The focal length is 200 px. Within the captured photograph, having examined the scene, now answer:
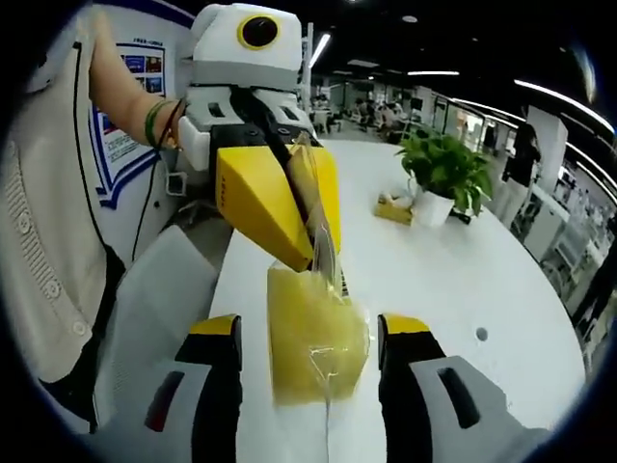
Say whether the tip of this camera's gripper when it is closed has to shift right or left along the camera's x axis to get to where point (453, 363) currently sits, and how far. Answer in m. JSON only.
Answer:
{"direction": "right", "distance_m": 0.042}

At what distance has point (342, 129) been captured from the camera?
5.211 m

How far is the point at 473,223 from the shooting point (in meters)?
0.668

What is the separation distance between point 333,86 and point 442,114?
10.661 feet

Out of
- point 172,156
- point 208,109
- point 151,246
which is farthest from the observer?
point 172,156

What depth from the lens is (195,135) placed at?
75 mm

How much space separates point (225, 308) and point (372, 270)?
355mm

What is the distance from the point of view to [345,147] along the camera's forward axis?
1471 mm

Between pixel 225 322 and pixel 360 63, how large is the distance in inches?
245.71

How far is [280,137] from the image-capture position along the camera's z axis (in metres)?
0.085

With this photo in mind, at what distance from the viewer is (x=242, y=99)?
109mm

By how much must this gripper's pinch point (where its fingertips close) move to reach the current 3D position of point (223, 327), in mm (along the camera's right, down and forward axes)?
(-54, -7, -43)

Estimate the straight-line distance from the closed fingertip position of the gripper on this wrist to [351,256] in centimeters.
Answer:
40.7

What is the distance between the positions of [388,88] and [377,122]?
1.132 meters

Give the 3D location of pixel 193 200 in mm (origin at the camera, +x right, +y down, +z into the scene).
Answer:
(-1261, -302, 1925)

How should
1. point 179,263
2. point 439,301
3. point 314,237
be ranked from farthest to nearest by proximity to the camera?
point 439,301 > point 179,263 > point 314,237

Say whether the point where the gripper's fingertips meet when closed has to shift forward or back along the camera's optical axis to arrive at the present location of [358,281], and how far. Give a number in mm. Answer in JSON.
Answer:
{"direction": "forward", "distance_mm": 327}

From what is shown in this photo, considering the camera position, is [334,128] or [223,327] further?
[334,128]

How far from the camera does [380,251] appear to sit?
53.5cm

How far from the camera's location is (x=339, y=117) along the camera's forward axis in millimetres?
5271

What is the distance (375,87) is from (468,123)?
281.8 cm

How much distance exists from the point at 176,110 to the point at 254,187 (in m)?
0.200

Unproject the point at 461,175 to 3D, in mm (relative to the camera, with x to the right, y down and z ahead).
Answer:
(453, -159, 471)

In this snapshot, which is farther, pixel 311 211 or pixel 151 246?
pixel 151 246

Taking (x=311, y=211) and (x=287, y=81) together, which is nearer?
(x=311, y=211)

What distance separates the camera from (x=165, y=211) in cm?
172.4

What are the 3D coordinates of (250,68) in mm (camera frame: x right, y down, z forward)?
(-39, -105, 99)
